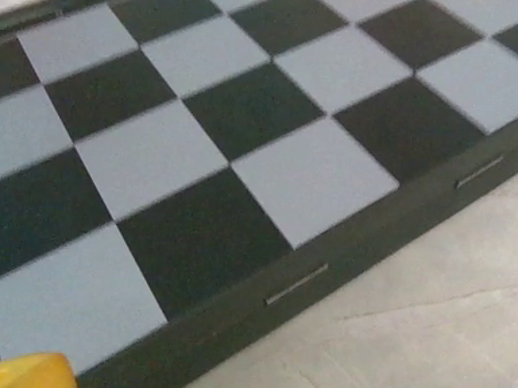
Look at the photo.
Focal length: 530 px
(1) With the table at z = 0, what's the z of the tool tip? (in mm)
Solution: The drop is 77 mm.
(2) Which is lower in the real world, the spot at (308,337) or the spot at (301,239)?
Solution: It's the spot at (308,337).
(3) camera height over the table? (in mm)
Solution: The camera is at 171 mm.
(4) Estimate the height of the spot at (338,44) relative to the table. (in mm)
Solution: It's 40 mm up.
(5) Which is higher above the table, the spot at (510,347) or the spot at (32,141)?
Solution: It's the spot at (32,141).
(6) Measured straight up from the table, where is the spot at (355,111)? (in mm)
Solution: Its height is 40 mm.
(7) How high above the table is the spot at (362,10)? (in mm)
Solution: It's 40 mm up.
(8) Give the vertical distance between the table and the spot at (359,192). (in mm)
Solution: It's 40 mm up.
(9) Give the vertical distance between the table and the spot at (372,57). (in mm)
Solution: Its height is 40 mm.
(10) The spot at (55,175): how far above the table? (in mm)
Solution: It's 40 mm up.
